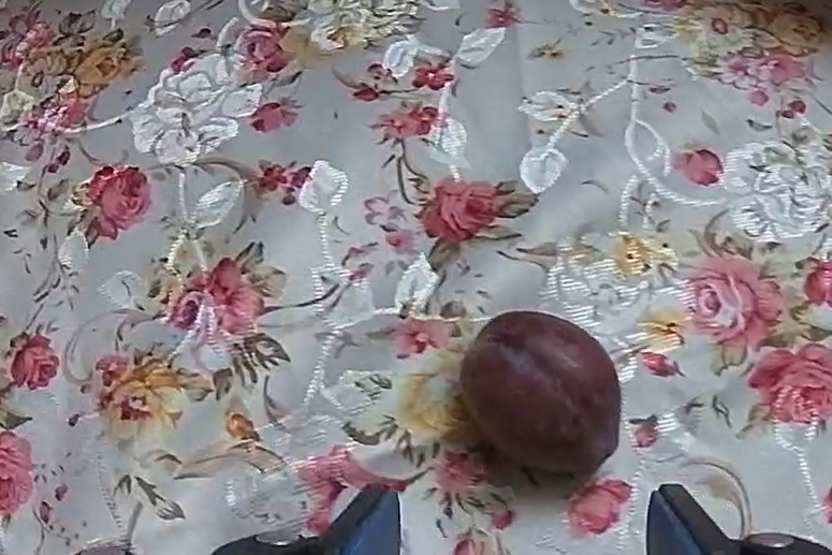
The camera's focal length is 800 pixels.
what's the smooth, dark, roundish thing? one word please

plum

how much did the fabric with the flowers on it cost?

i can't tell its price from a photo.

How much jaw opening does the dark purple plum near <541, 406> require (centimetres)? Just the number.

3.9

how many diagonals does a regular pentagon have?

a regular pentagon has five diagonals.

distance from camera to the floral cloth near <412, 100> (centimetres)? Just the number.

23.8

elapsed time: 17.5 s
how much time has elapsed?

17.5 seconds

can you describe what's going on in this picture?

a dark reddish-purple plum sits on a pale cloth printed with pink and yellow flowers and white leafy patterns. the two dark tips of a gripper poke in at the bottom edge, and the plum is just beyond them.

